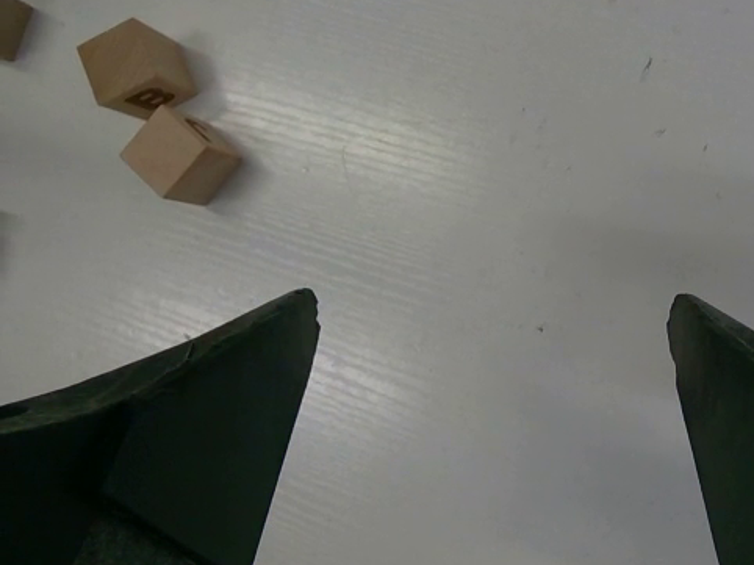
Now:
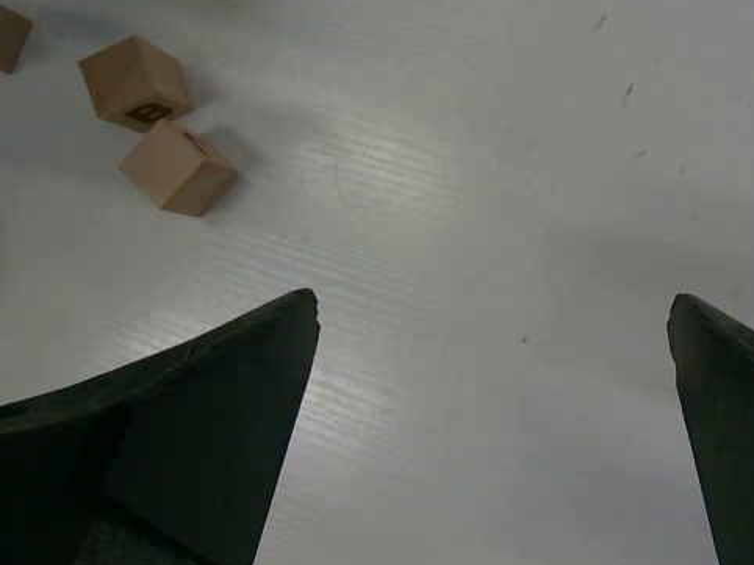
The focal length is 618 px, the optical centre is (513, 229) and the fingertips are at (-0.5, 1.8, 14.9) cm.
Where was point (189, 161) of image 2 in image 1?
[192, 148]
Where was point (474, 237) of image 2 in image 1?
[487, 222]
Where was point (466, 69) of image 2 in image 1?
[476, 46]
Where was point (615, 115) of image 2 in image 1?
[633, 91]
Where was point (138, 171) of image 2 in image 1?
[140, 159]
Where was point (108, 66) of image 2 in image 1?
[107, 51]
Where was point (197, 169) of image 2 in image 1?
[200, 156]
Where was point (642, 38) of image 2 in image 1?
[661, 9]
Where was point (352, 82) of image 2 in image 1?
[358, 62]
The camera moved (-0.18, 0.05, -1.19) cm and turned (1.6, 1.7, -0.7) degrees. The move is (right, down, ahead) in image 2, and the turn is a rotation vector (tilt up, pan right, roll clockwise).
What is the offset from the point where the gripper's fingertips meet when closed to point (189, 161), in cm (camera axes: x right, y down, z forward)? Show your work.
In image 1: (192, 148)
Lens distortion: small
Without the rotation = (192, 148) rotated by (-1.6, -1.7, 0.7) degrees = (170, 160)
Shift in x = 170 − 189 = -19 px
Pixels from centre = 170 − 513 = -343 px
Depth = (focal length × move right − pixels from centre × move ahead) ÷ shift = (618 × (-0.18) − (-343) × (-1.19)) ÷ (-19) = (-111.24 − 408.17) ÷ (-19) = -519.41 ÷ (-19) = 27.3 cm
Right of the camera ≈ -14.5 cm
Down from the camera ≈ -3.1 cm
From the fingertips = (right, down, depth) − fingertips = (-14.5, -3.1, 27.3) − (-0.5, 1.8, 14.9) = (-14.0, -4.9, 12.4) cm
Between the fingers? no
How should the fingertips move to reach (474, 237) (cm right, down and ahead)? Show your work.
In image 1: (487, 222)
Lens distortion: small
Without the rotation = (487, 222) rotated by (-1.6, -1.7, 0.7) degrees = (469, 239)
Shift in x = 469 − 474 = -5 px, too small to triangulate
Depth ≈ 28.1 cm
Right of the camera = (x − centre x) × depth ÷ focal length = (474 − 513) × 28.1 ÷ 618 = -1.8 cm
Down from the camera = (y − centre y) × depth ÷ focal length = (237 − 229) × 28.1 ÷ 618 = 0.4 cm
From the fingertips = (right, down, depth) − fingertips = (-1.8, 0.4, 28.1) − (-0.5, 1.8, 14.9) = (-1.3, -1.4, 13.2) cm
Between the fingers? no
